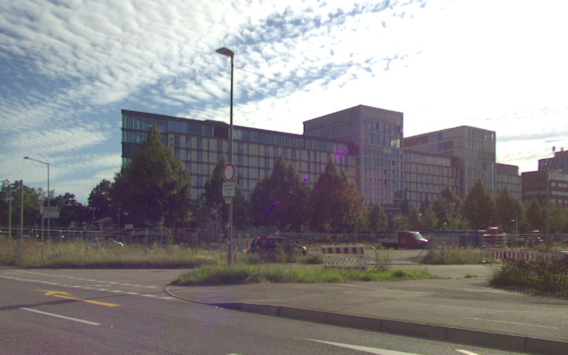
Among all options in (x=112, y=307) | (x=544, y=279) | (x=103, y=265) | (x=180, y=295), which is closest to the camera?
(x=112, y=307)

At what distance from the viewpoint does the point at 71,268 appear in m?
23.6

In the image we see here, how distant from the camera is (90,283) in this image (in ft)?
55.8

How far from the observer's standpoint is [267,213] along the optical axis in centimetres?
7020

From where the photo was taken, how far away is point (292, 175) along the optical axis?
74009 mm

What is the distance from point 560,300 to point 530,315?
3423mm

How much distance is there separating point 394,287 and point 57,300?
9095 mm

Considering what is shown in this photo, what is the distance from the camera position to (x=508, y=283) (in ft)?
51.3

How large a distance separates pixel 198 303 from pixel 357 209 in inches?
2746

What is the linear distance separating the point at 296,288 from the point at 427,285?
5.07 metres

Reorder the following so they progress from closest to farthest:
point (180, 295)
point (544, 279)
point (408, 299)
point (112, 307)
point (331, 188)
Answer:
point (112, 307), point (408, 299), point (180, 295), point (544, 279), point (331, 188)

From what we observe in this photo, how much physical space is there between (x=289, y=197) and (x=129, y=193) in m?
22.2

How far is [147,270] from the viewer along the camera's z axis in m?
25.2

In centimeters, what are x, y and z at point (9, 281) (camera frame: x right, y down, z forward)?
(-977, 356, 1702)

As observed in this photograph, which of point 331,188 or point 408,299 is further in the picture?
point 331,188

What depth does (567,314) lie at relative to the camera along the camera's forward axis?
864 centimetres

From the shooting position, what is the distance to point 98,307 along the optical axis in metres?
9.84

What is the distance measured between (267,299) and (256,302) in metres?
0.86

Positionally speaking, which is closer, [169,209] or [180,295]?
[180,295]

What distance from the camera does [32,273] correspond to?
71.0ft

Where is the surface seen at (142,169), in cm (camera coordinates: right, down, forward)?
(-1687, -99, 5932)

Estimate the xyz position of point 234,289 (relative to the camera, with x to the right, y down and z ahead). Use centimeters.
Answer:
(-132, 293, 1346)

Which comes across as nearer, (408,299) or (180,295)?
(408,299)
